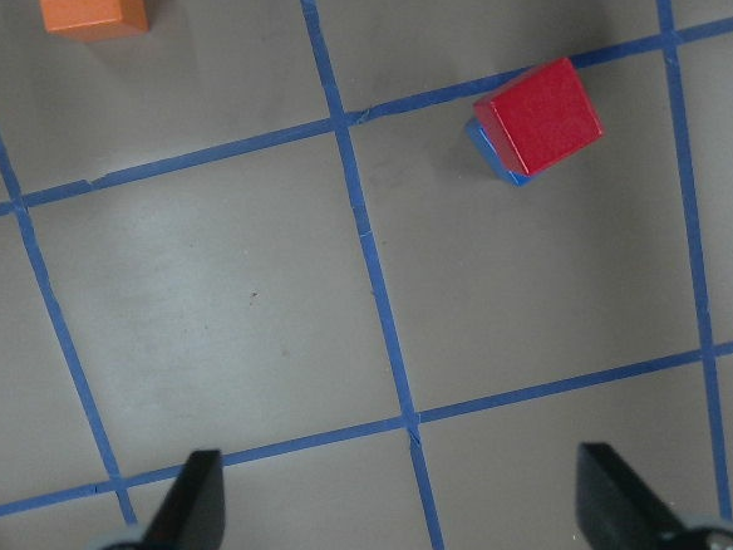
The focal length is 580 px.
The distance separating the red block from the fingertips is 0.234 m.
